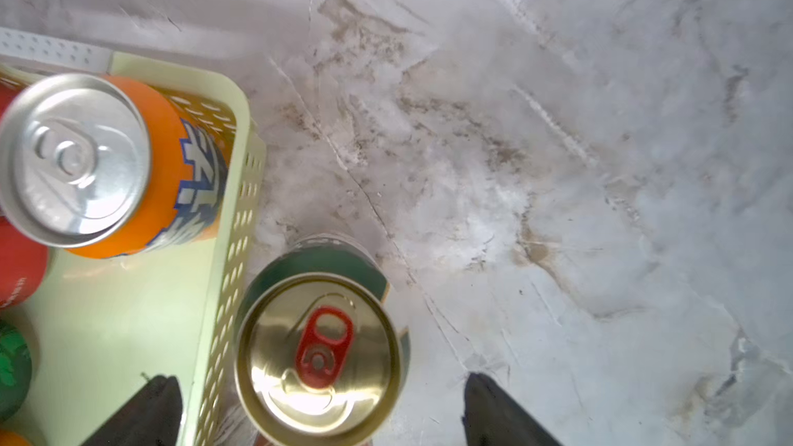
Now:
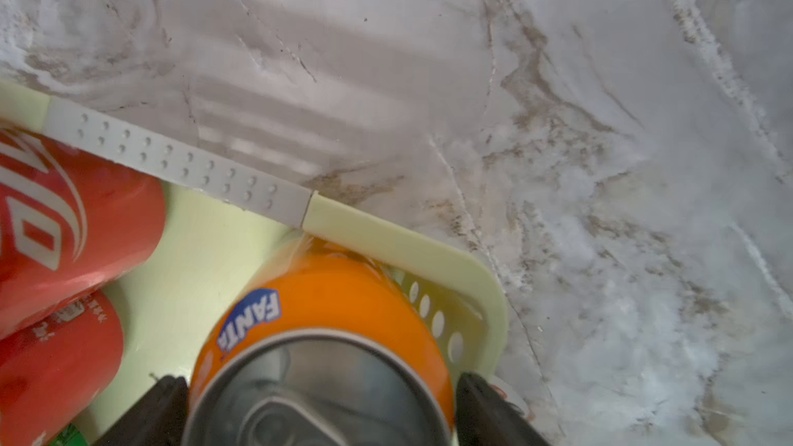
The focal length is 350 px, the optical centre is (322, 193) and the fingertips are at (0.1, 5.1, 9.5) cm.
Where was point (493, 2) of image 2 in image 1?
out of view
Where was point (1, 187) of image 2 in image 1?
out of view
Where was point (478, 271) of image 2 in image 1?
[227, 86]
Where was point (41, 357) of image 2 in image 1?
out of view
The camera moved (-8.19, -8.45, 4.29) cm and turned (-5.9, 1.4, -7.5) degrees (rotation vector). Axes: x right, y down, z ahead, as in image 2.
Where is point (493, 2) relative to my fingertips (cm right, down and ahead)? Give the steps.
Match in image 1: out of view, so can't triangulate
Depth by eye ≈ 17.3 cm
Right of the camera ≈ 8.5 cm
Down from the camera ≈ -8.8 cm
Offset = (right, down, depth) - fingertips = (8.5, -8.8, 17.3) - (0.1, 5.1, 9.5) = (8.4, -13.9, 7.8) cm
Is that point where the fingertips would close? no
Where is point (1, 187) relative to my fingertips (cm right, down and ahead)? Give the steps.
Match in image 1: out of view, so can't triangulate
Depth by eye ≈ 8.8 cm
Right of the camera = (x - centre x) · depth / focal length = (1 - 322) · 8.8 / 350 = -8.1 cm
Down from the camera = (y - centre y) · depth / focal length = (187 - 193) · 8.8 / 350 = -0.2 cm
Offset = (right, down, depth) - fingertips = (-8.1, -0.2, 8.8) - (0.1, 5.1, 9.5) = (-8.2, -5.3, -0.7) cm
Is that point where the fingertips would close? no
